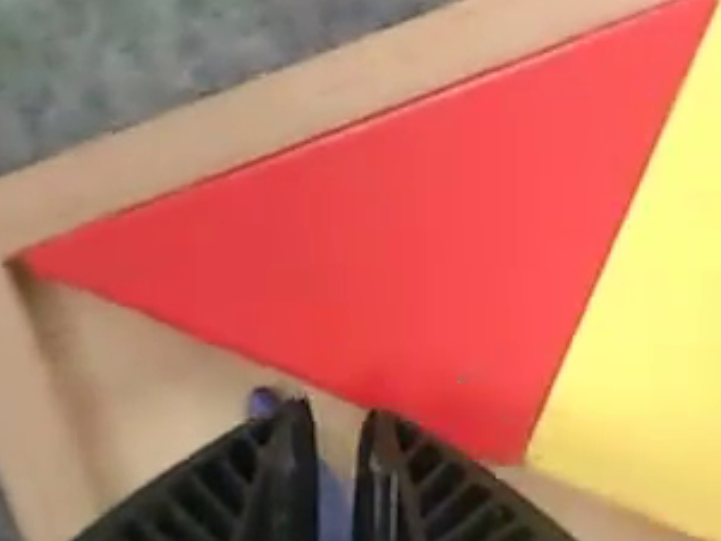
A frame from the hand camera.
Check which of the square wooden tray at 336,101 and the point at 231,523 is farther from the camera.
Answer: Between the point at 231,523 and the square wooden tray at 336,101, the one that lies farther from the camera is the square wooden tray at 336,101.
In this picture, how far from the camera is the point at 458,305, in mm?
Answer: The range from the camera to the point at 458,305 is 140 mm.
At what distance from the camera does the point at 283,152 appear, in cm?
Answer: Looking through the camera, the point at 283,152 is about 14.0 cm away.
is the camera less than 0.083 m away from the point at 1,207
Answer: nope
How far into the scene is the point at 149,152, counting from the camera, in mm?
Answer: In camera coordinates, the point at 149,152 has a depth of 141 mm.
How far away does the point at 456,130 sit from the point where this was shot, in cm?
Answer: The camera sees the point at 456,130 at a depth of 14.0 cm.
